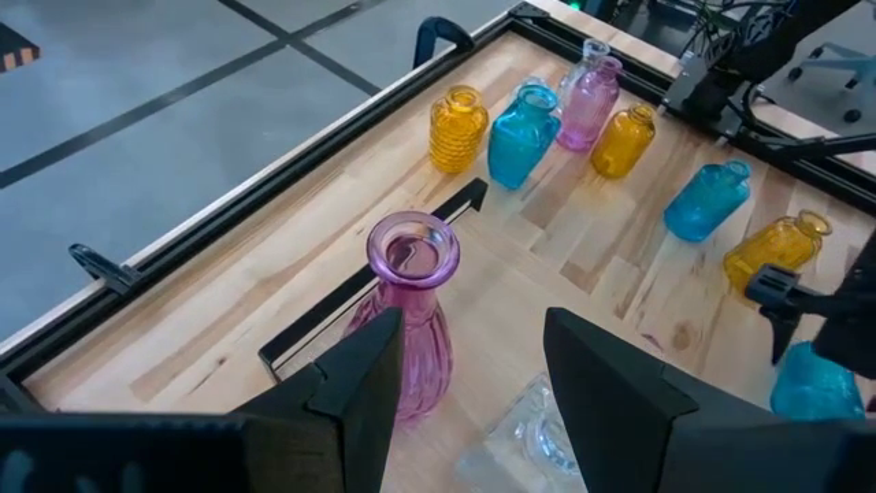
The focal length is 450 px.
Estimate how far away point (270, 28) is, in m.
2.208
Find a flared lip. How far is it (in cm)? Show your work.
Pixel: (427, 281)
Edge pixels: (367, 249), (459, 249)
Size in the image = 459 - 367 = 92 px
Real size: about 3.4 cm
Distance from the camera = focal length * real size / size in the image = 450 * 3.4 / 92 = 16.6 cm
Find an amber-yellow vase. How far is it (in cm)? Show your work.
Pixel: (460, 118)
Edge pixels: (459, 86), (459, 171)
Size in the image = 171 - 86 = 85 px
Real size: about 10.6 cm
Distance from the camera = focal length * real size / size in the image = 450 * 10.6 / 85 = 56.1 cm
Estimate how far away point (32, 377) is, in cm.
38.3
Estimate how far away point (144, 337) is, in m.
0.416
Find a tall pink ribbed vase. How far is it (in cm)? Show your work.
Pixel: (597, 88)
Edge pixels: (567, 148), (612, 58)
Size in the image = sqrt((612 - 567)^2 + (148 - 58)^2) = 101 px
Real size: about 13.3 cm
Distance from the camera = focal length * real size / size in the image = 450 * 13.3 / 101 = 59.3 cm
